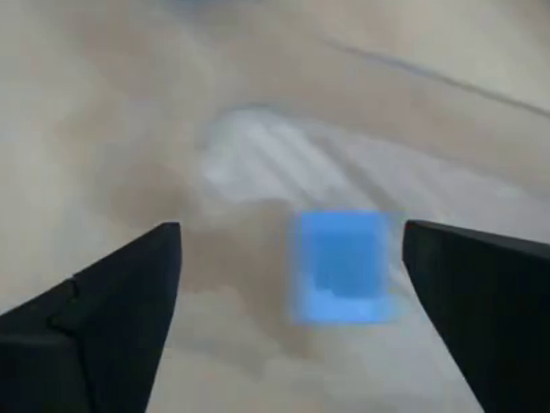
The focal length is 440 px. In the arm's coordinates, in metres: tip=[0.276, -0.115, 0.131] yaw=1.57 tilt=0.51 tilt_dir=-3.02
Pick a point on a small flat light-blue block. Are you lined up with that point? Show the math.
Small flat light-blue block: pixel (340, 268)
Spot straight below the gripper: (293, 236)
Error right in the picture ≈ 0.024 m
Error up in the picture ≈ -0.017 m
Picture right, in the arm's axes = (cos(yaw), sin(yaw)) = (cos(1.57), sin(1.57)) = (0.001, 1.000)
Picture up, in the arm's axes = (-sin(yaw), cos(yaw)) = (-1.000, 0.001)
Move = error right * picture right + error up * picture up = 0.024 * (0.001, 1.000) + (-0.017) * (-1.000, 0.001) = (0.017, 0.024) m
Target = tip + move = (0.276, -0.115) + (0.017, 0.024) = (0.293, -0.091) m
Length of the move = sqrt(0.017^2 + 0.024^2) = 0.029 m
Lined up (within 0.02 m)? 0.029 >= 0.02, so no
